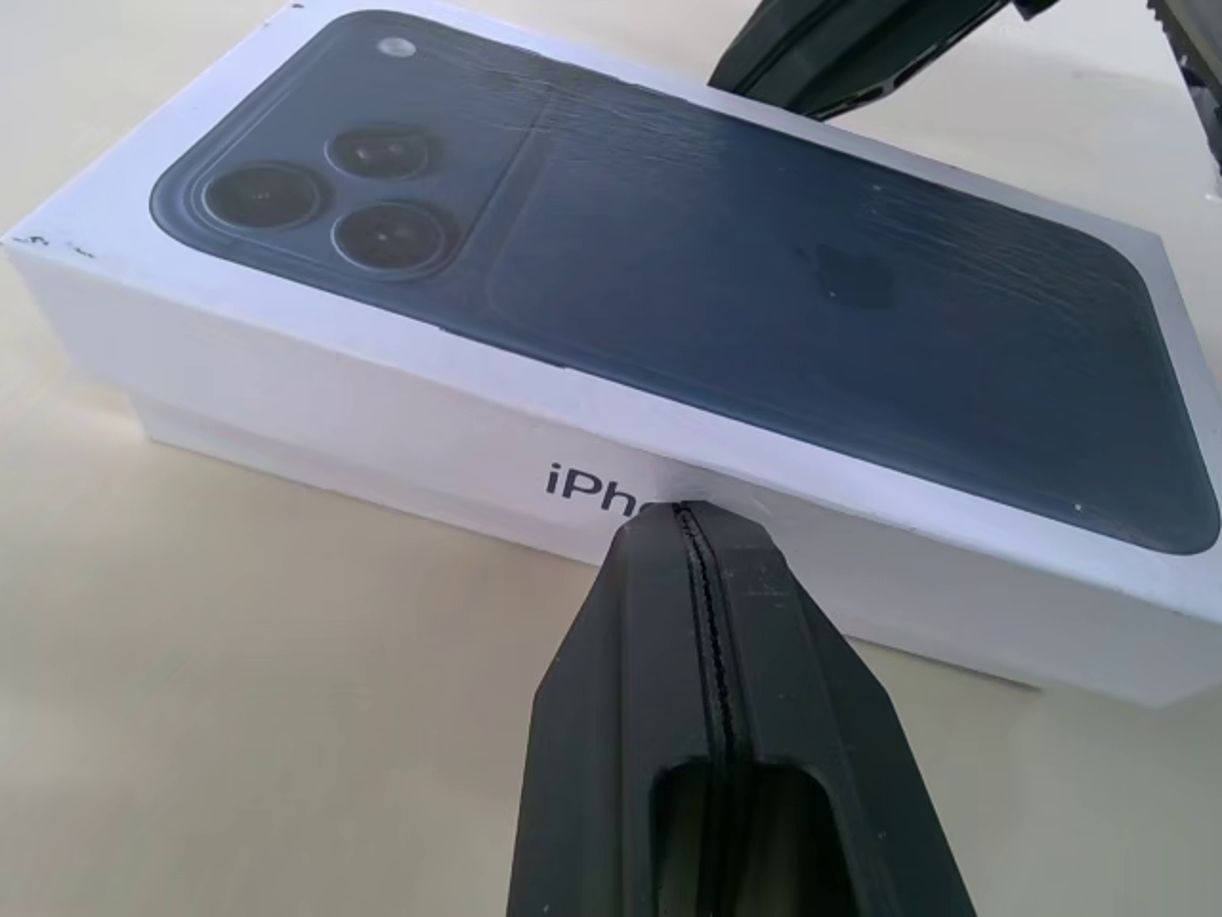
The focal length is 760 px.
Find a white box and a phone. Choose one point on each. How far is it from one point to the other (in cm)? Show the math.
White box: at (294, 381), depth ≈ 10.0 cm
Phone: at (554, 211), depth ≈ 11.6 cm
Offset in the image plane ≈ 4.4 cm
Depth offset = 11.6 - 10.0 = 1.6 cm
Distance = sqrt(offset in the image plane^2 + depth offset^2) = sqrt(4.4^2 + 1.6^2) = 4.7 cm
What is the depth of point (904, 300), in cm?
12.0
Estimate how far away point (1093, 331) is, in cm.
12.7
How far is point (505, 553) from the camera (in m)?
0.13
